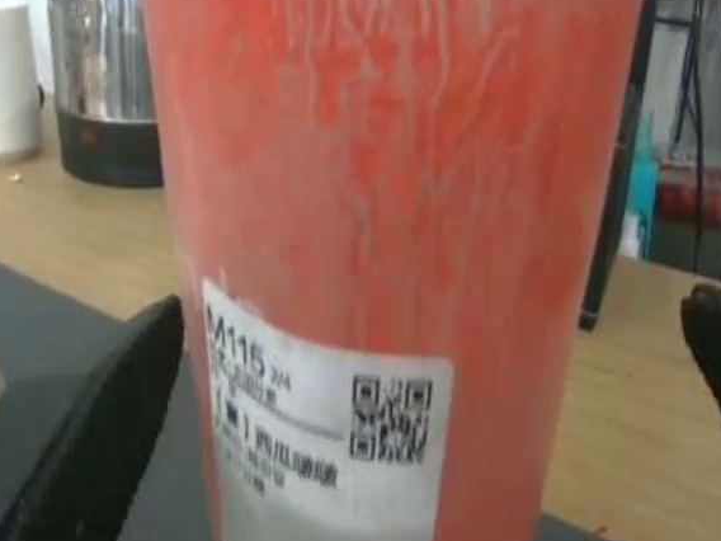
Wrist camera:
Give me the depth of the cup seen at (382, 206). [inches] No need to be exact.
about 3 in
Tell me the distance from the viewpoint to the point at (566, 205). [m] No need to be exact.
about 0.08 m
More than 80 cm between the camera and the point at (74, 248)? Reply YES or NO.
NO
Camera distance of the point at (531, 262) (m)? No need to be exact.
about 0.08 m
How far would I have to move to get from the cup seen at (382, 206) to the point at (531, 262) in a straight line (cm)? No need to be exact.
about 2 cm
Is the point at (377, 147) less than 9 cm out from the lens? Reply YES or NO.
YES
